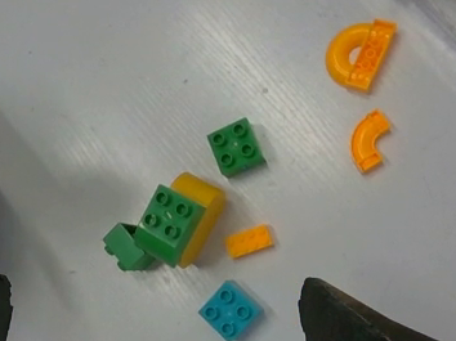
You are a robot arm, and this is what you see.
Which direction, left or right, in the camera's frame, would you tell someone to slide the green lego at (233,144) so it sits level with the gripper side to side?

left

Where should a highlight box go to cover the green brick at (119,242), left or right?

left

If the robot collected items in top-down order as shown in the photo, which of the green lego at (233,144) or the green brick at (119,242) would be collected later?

the green brick

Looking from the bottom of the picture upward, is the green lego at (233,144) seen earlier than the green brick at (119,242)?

no

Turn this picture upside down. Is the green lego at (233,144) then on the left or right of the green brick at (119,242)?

left

